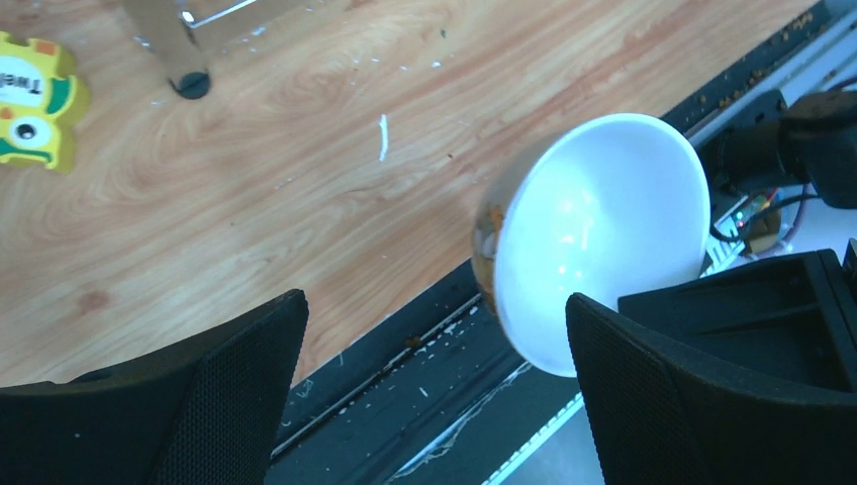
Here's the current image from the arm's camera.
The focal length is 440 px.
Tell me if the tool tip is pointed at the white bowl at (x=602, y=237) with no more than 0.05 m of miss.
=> No
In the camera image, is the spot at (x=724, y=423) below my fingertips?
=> Yes
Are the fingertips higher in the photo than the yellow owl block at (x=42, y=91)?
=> No
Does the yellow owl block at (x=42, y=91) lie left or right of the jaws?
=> left
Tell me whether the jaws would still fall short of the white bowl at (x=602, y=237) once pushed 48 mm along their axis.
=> Yes
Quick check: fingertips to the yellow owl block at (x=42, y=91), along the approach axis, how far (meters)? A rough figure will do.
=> 0.13
